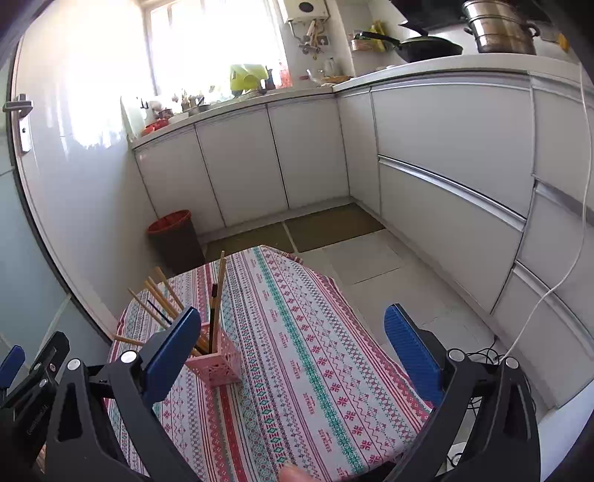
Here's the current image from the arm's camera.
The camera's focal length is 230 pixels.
Q: Can you tell how far the spot at pixel column 276, row 202 is from the camera, in centimeters? A rough figure will do. Number only.
A: 134
Q: Can you tell how far the spot at pixel column 311, row 324 is from the camera, in centimeters? A rough figure will do. Number only.
A: 43
Q: Can you tell how far the spot at pixel column 239, row 208 is from the camera, in centimeters? A rough figure will do. Number only.
A: 131
Q: Can you tell how far the spot at pixel column 223, row 421 is from the camera, in centimeters? A rough figure will do. Number only.
A: 28
